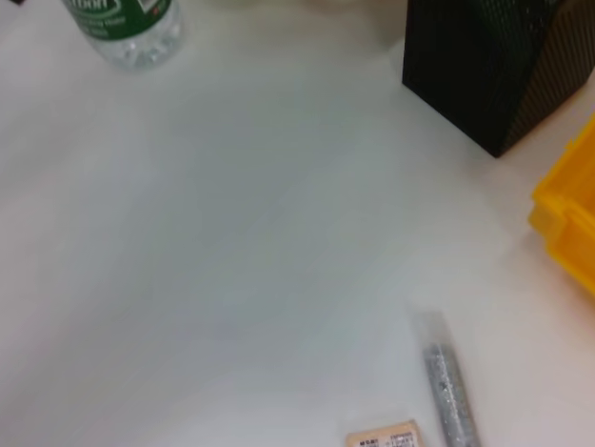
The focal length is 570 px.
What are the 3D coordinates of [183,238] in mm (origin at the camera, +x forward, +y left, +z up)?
(309, 61, -8)

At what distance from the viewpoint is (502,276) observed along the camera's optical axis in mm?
280

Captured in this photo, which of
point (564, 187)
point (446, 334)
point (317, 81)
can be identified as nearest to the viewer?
point (564, 187)

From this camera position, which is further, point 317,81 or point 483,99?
point 317,81

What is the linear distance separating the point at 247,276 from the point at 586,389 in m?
0.17

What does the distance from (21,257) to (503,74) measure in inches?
10.25

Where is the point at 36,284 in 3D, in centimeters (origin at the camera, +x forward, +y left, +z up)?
(30.8, 13.7, -3.2)

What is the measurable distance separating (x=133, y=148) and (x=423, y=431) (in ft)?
0.71

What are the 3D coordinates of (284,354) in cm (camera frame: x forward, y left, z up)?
(27.8, 0.6, -6.3)

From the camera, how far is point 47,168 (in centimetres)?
33.7

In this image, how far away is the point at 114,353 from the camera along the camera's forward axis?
11.36 inches

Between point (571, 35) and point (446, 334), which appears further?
point (446, 334)

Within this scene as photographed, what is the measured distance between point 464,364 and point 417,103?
0.475 feet

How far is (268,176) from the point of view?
0.32 meters

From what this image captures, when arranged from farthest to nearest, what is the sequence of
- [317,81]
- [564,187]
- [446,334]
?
[317,81], [446,334], [564,187]

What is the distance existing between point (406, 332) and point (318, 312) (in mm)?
44

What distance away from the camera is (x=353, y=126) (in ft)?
1.06

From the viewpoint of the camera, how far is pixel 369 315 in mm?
280

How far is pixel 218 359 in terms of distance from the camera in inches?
11.07

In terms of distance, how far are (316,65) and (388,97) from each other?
0.05m

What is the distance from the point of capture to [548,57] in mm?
237

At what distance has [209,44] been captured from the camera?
360 millimetres

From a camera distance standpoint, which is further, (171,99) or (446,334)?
(171,99)
